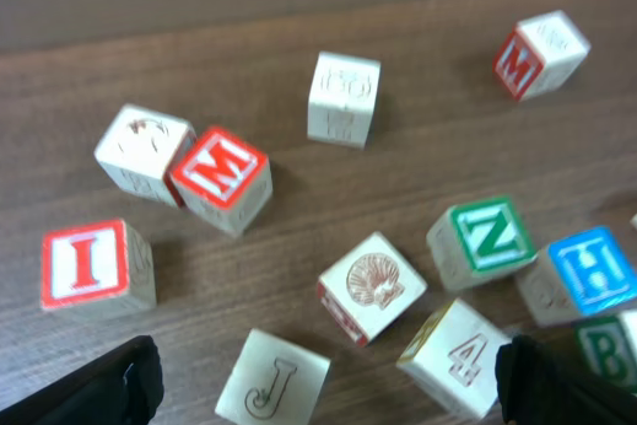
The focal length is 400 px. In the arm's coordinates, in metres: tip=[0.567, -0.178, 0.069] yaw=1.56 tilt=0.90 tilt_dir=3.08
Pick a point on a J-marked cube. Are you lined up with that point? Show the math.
J-marked cube: at (268, 399)
Spot straight below the gripper: (324, 370)
Gap right in the image ≈ -0.019 m
Gap up in the image ≈ -0.009 m
Image right, in the arm's axes = (cos(yaw), sin(yaw)) = (cos(1.56), sin(1.56)) = (0.011, 1.000)
Image up, in the arm's axes = (-sin(yaw), cos(yaw)) = (-1.000, 0.011)
Move = gap right × image right + gap up × image up = -0.019 × (0.011, 1.000) + (-0.009) × (-1.000, 0.011) = (0.009, -0.019) m
Goal = tip + move = (0.567, -0.178) + (0.009, -0.019) = (0.576, -0.197) m
Distance to move = √(0.009² + (-0.019)²) = 0.021 m
Lined up (within 0.02 m)? 0.021 ≥ 0.02, so no
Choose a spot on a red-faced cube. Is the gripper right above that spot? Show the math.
Red-faced cube: at (221, 177)
Spot straight below the gripper: (324, 370)
Gap right in the image ≈ -0.044 m
Gap up in the image ≈ 0.073 m
Image right, in the arm's axes = (cos(yaw), sin(yaw)) = (cos(1.56), sin(1.56)) = (0.011, 1.000)
Image up, in the arm's axes = (-sin(yaw), cos(yaw)) = (-1.000, 0.011)
Move = gap right × image right + gap up × image up = -0.044 × (0.011, 1.000) + 0.073 × (-1.000, 0.011) = (-0.073, -0.043) m
Goal = tip + move = (0.567, -0.178) + (-0.073, -0.043) = (0.494, -0.221) m
Distance to move = √((-0.073)² + (-0.043)²) = 0.085 m
Lined up (within 0.02 m)? 0.085 ≥ 0.02, so no
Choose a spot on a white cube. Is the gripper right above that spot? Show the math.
White cube: at (344, 90)
Spot straight below the gripper: (324, 370)
Gap right in the image ≈ 0.007 m
Gap up in the image ≈ 0.120 m
Image right, in the arm's axes = (cos(yaw), sin(yaw)) = (cos(1.56), sin(1.56)) = (0.011, 1.000)
Image up, in the arm's axes = (-sin(yaw), cos(yaw)) = (-1.000, 0.011)
Move = gap right × image right + gap up × image up = 0.007 × (0.011, 1.000) + 0.120 × (-1.000, 0.011) = (-0.120, 0.008) m
Goal = tip + move = (0.567, -0.178) + (-0.120, 0.008) = (0.447, -0.170) m
Distance to move = √((-0.120)² + 0.008²) = 0.120 m
Lined up (within 0.02 m)? 0.120 ≥ 0.02, so no
